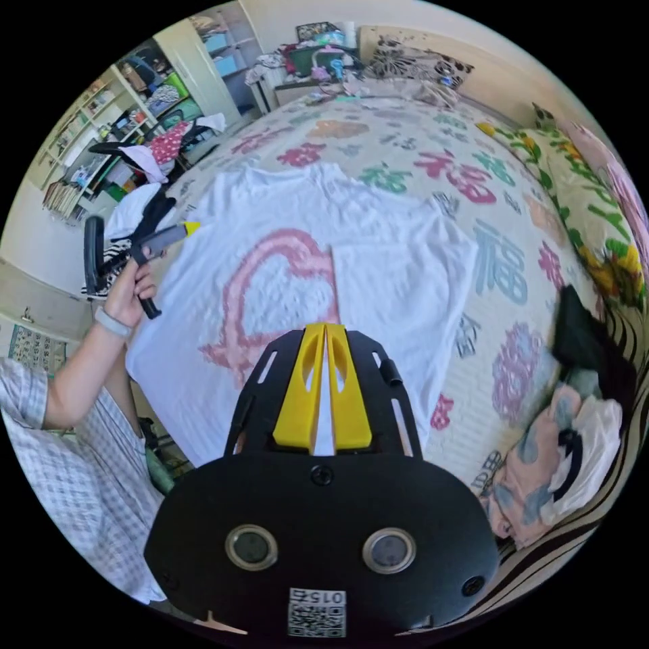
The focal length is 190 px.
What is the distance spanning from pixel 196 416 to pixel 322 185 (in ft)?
1.63

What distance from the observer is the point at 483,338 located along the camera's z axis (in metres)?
0.22

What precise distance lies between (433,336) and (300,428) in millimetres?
235

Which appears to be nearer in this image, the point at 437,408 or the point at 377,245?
the point at 437,408

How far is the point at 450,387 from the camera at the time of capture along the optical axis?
0.22m

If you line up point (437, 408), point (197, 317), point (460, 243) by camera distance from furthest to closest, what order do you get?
point (197, 317) → point (460, 243) → point (437, 408)

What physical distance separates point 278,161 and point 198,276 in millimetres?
360

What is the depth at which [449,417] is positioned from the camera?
0.21m

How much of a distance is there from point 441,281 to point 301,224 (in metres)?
0.25

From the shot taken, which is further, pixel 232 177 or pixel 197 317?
pixel 232 177

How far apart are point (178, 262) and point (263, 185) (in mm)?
266

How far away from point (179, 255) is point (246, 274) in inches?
8.99

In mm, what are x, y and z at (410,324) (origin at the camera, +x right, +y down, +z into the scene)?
(119, -7, 242)

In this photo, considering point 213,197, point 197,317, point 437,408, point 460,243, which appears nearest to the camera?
point 437,408

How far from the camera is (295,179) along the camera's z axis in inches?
13.42

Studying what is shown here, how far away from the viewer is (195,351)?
29.0 cm

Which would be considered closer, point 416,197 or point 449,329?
point 449,329

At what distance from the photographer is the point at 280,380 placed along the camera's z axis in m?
0.08

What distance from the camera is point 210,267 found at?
32.2cm

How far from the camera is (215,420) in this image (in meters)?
0.26

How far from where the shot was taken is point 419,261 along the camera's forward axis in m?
0.26

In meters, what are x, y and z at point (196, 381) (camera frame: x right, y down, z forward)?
(-0.220, 0.091, 0.279)

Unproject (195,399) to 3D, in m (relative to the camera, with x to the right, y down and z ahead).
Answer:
(-0.222, 0.122, 0.274)
